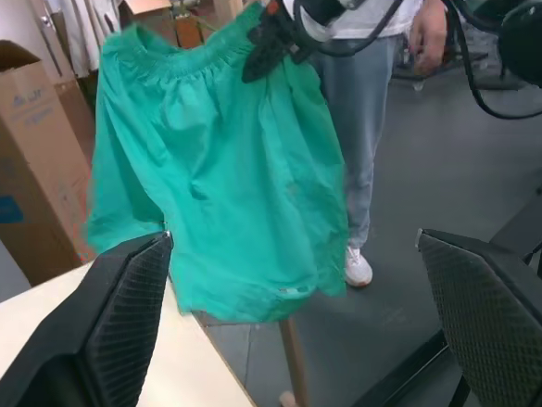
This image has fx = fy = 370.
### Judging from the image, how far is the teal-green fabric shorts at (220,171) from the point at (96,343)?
37.7 cm

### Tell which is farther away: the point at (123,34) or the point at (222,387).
the point at (123,34)

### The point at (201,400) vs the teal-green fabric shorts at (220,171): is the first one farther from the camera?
no

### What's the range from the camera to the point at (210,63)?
40.9 cm

